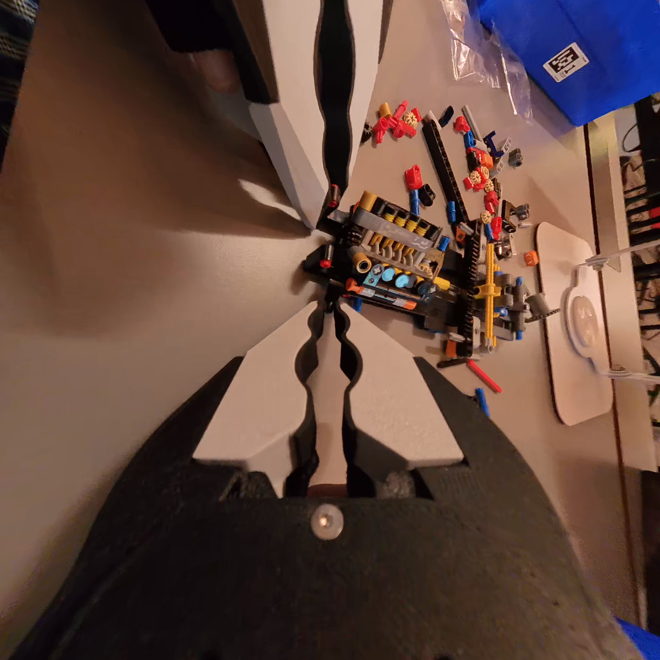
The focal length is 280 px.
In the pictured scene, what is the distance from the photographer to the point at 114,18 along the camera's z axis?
0.12m

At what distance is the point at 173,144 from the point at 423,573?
0.558 feet

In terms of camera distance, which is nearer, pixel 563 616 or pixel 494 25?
pixel 563 616

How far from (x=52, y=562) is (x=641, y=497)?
2.092 ft

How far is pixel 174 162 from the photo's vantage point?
4.91 inches

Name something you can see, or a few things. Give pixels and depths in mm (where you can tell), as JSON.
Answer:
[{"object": "blue box", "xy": [571, 53], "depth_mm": 313}, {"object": "white board", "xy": [571, 321], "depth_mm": 312}, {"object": "clear bag", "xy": [482, 53]}]

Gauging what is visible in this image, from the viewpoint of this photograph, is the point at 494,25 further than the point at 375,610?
Yes

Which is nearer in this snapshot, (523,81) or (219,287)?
(219,287)

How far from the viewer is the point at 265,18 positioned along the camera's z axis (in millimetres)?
79

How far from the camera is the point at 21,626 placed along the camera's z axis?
8.7cm

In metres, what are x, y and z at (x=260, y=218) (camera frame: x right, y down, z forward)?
(-0.036, -0.058, 0.144)

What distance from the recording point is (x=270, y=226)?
5.74 inches

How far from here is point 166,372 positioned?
115 mm

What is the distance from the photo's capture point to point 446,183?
0.22 meters

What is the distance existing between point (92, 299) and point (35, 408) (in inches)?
1.61

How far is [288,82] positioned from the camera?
93 millimetres

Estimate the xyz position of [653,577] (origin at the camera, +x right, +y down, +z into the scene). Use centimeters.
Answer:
(41.9, 32.1, 35.9)

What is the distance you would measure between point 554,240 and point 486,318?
0.21 m
